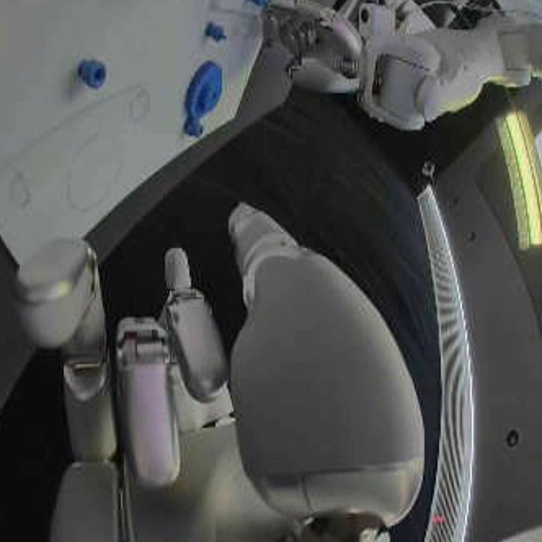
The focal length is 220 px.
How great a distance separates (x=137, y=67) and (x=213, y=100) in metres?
0.123

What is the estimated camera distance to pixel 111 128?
5.28 inches

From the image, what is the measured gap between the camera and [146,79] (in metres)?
0.139

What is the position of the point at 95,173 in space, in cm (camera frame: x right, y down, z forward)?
(-14.6, -7.1, 14.2)

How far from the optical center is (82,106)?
9.6cm

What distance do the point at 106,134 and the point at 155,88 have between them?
58mm

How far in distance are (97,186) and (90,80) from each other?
100 millimetres

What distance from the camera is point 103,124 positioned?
4.87 inches

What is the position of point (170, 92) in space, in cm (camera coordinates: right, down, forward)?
(-9.4, -14.7, 17.9)

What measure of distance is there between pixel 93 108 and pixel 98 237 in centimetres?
14.3

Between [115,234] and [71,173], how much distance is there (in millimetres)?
135

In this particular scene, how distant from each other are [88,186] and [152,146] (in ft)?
0.282

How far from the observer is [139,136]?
6.87 inches

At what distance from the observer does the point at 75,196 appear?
0.130 metres

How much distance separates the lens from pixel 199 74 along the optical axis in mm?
198

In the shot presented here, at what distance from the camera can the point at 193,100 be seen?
210 mm

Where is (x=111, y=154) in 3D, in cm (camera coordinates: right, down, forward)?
(-13.5, -8.7, 15.0)

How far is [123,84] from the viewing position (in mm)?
120
